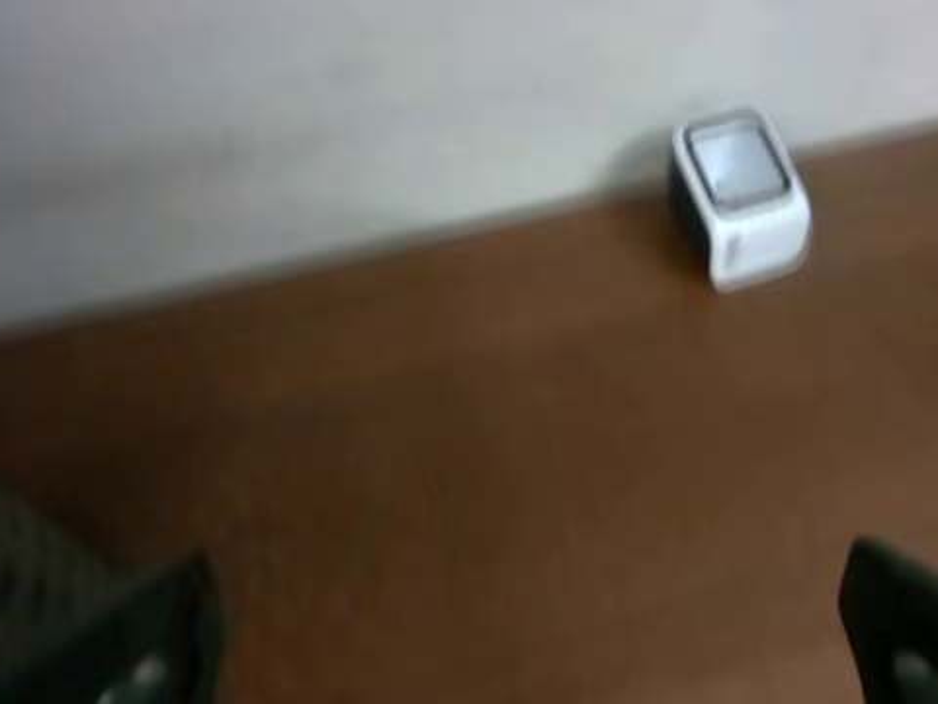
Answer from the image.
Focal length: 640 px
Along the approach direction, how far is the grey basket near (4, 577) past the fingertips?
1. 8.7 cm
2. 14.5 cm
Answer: 2
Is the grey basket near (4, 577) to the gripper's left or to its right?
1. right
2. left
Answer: 2
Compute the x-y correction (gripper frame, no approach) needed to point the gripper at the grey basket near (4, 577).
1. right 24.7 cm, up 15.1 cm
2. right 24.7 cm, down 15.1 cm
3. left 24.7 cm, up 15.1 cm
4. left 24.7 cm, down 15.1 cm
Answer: 4
